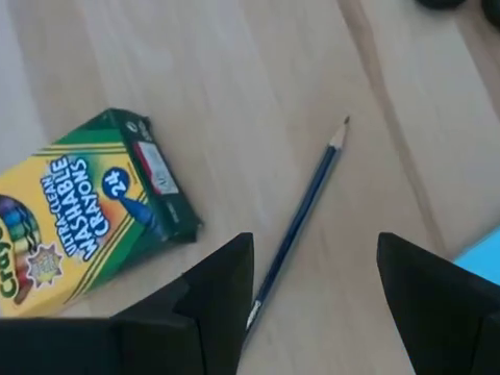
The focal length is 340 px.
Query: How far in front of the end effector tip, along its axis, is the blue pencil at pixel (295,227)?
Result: 5.5 cm
